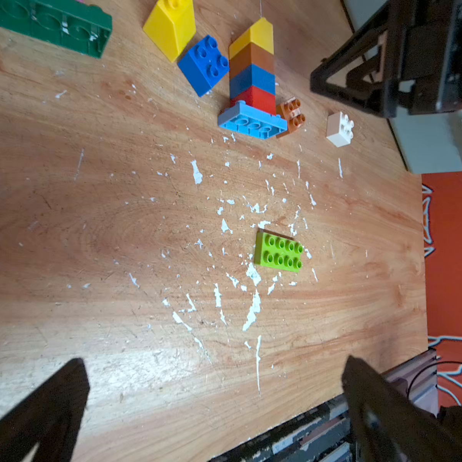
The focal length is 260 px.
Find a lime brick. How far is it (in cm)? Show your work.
Location: (277, 251)
Endpoints: (276, 268), (282, 237)
Apparent size = √((282 - 276)² + (268 - 237)²) = 32 px
Real size ≈ 3.1 cm
Depth = focal length × real size / apparent size = 260 × 3.1 / 32 = 25.2 cm
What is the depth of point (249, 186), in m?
0.267
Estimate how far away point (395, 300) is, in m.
0.473
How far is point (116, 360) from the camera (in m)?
0.180
